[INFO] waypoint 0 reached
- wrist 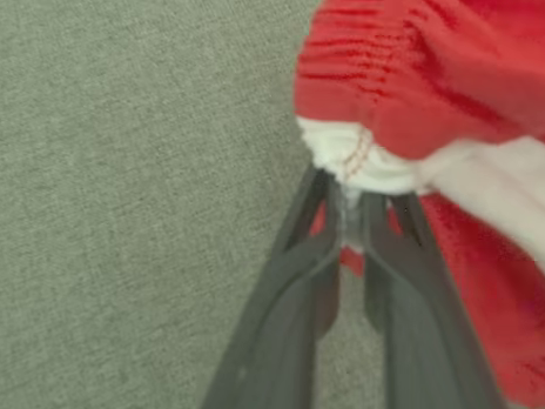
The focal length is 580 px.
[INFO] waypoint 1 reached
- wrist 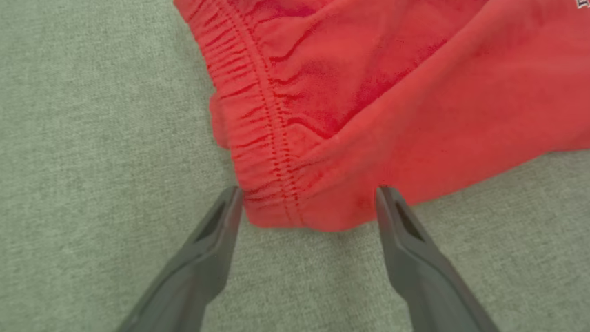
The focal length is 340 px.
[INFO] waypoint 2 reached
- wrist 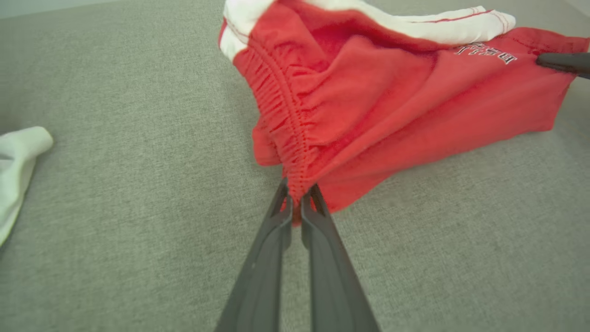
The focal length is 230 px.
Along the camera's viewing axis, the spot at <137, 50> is 18.0 centimeters out.
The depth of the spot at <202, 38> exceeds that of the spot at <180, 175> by 5.9 centimeters.
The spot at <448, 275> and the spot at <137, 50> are 27.2 centimeters apart.
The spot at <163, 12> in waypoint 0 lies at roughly 20.2 centimeters from the camera.
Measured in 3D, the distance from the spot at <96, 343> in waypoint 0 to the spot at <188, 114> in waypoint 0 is 7.1 centimeters.
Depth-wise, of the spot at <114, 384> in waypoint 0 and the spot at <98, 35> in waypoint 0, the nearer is the spot at <114, 384> in waypoint 0.
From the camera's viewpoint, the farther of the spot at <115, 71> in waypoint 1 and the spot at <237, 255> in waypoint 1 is the spot at <115, 71> in waypoint 1.
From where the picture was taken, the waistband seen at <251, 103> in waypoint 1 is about 10.7 centimeters away.
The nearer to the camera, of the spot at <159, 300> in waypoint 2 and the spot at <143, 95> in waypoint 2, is the spot at <159, 300> in waypoint 2.
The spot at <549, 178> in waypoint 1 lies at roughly 13.8 centimeters from the camera.
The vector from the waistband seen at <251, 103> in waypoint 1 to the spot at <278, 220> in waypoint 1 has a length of 3.9 centimeters.
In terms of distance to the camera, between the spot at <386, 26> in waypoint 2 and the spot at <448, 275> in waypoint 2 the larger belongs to the spot at <386, 26> in waypoint 2.
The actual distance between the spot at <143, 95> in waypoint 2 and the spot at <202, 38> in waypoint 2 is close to 7.3 centimeters.
